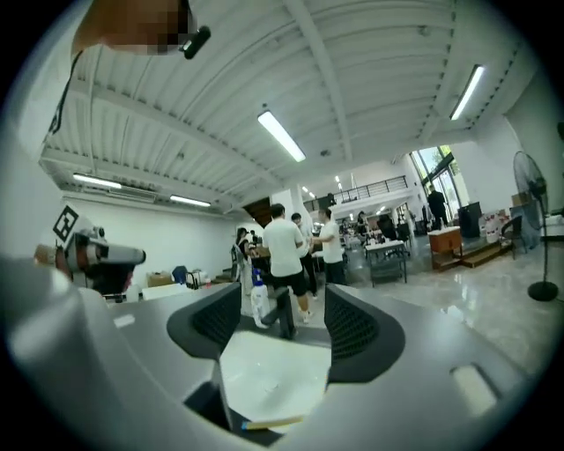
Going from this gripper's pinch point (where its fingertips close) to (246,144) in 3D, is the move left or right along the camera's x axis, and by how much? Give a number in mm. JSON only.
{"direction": "left", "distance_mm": 658}

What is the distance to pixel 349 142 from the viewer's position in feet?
6.880

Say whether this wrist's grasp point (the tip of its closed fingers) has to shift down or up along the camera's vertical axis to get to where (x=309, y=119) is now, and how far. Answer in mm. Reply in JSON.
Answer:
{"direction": "up", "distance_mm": 1665}

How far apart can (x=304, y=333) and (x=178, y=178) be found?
3.765 metres

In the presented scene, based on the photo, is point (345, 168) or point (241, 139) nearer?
point (241, 139)

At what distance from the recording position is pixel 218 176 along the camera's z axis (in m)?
3.048

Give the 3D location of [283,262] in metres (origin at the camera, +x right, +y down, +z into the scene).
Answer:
(0.006, 0.517, 1.629)

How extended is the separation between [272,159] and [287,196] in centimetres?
146.8

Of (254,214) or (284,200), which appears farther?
(254,214)

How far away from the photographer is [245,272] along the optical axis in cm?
297.8

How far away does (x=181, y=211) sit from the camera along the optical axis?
394.8 cm

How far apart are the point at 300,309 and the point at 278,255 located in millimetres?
812

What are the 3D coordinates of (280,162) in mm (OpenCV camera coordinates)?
(-51, -1350, 2918)

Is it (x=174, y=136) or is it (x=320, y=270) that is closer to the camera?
(x=174, y=136)

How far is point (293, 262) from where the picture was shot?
163.9cm

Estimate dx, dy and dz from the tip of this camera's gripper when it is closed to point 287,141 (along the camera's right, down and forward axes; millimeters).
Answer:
(80, -1246, 1711)

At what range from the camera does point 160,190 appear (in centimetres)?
293.7

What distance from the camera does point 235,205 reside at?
4601 mm

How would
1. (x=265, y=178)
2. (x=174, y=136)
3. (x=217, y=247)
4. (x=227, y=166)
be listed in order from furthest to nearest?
(x=217, y=247)
(x=265, y=178)
(x=227, y=166)
(x=174, y=136)

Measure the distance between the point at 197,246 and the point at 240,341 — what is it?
5067 mm

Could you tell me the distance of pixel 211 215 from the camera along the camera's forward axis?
15.784ft

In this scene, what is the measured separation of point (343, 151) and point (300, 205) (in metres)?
1.716

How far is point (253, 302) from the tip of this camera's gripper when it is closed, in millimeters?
519

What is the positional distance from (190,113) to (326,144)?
243.3 centimetres

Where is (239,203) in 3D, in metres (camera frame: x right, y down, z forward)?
(-1.522, -0.629, 4.493)

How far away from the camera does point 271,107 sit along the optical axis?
1.501 metres

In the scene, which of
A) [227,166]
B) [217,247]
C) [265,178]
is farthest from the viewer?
[217,247]
